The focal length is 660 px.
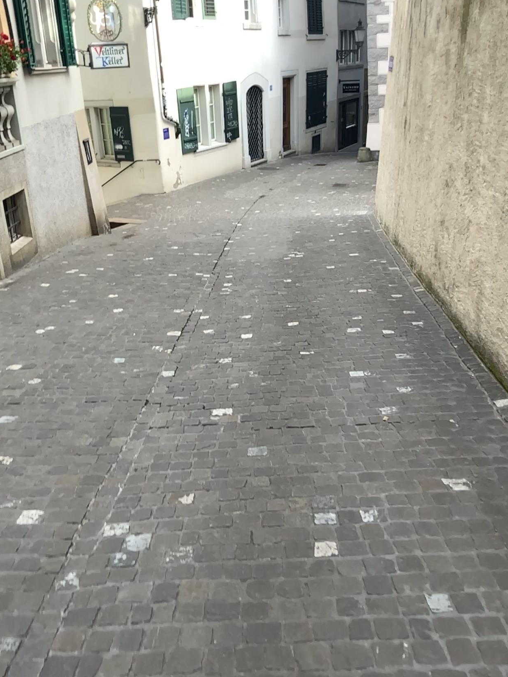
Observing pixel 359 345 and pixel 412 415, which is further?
pixel 359 345

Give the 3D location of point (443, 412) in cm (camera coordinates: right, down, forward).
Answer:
(105, 41, 370)

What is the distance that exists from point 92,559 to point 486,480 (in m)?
1.71

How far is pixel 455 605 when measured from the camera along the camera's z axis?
218 centimetres

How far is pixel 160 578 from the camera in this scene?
7.94 ft

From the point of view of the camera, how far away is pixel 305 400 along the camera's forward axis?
13.1ft

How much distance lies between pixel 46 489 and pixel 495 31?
370cm

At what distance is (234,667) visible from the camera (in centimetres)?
199

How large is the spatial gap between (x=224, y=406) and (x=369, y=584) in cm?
183

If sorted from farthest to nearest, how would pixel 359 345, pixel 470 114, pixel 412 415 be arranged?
pixel 359 345 → pixel 470 114 → pixel 412 415

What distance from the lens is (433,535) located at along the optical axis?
2553mm

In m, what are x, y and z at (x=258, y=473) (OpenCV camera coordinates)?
(0.02, 0.64, 3.14)

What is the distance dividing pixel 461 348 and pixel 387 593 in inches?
112

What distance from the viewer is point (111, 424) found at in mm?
3816

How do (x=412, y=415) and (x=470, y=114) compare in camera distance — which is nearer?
(x=412, y=415)

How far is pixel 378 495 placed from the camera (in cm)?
286

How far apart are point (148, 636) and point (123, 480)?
110cm

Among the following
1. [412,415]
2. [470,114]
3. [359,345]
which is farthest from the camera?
[359,345]

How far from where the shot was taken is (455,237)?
489 centimetres

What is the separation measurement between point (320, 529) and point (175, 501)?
68 centimetres

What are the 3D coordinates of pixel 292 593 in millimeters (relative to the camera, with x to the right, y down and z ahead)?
(131, 871, 2288)

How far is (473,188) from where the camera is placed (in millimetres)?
4482
